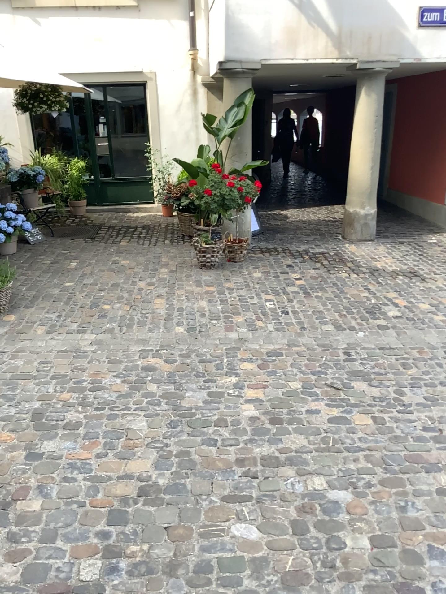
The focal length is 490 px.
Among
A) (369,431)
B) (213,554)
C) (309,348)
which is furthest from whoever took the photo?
(309,348)

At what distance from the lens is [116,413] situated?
277 centimetres

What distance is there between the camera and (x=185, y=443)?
2.52 m

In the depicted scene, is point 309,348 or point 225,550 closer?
point 225,550

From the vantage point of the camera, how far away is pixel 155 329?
3.94m

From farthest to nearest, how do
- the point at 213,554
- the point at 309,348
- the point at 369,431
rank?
the point at 309,348 → the point at 369,431 → the point at 213,554

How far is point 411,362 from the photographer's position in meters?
3.44

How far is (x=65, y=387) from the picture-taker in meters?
3.02

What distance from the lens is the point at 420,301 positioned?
4570 millimetres

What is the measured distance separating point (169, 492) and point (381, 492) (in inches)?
36.9

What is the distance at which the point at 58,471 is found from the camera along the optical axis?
2.29 metres

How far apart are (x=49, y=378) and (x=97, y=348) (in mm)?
508

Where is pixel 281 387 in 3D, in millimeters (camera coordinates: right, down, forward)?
(369, 607, 3084)

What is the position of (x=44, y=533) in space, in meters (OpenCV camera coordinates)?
(-0.70, 0.96, 1.94)

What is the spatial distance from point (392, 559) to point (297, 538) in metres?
0.36

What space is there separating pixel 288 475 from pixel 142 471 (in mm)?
683

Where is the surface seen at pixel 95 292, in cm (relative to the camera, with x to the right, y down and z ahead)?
(-123, 2, 478)

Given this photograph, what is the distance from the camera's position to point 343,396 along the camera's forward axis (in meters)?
2.98

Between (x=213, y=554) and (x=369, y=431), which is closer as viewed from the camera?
(x=213, y=554)

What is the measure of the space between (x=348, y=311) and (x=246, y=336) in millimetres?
1089

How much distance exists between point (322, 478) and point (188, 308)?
7.76 ft

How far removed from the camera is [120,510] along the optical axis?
6.78 ft
